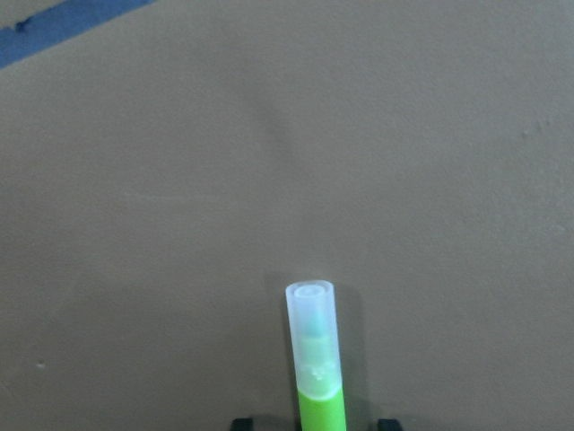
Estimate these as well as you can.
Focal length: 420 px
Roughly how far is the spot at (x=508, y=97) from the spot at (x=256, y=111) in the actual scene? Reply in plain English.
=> approx 8.0 centimeters
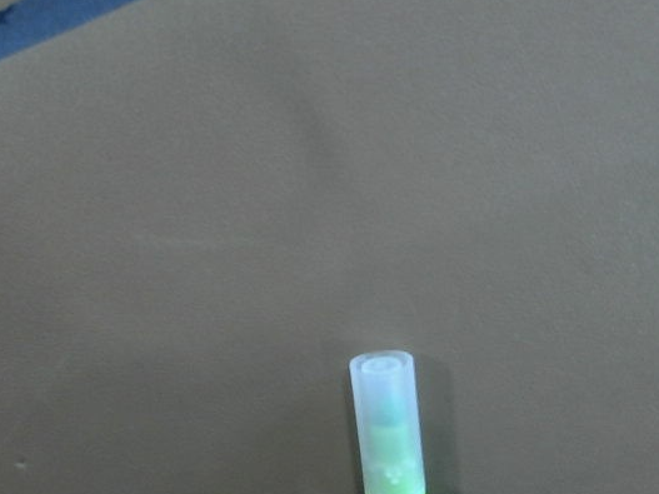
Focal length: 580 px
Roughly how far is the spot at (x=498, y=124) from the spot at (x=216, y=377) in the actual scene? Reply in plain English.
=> approx 9.5 centimeters
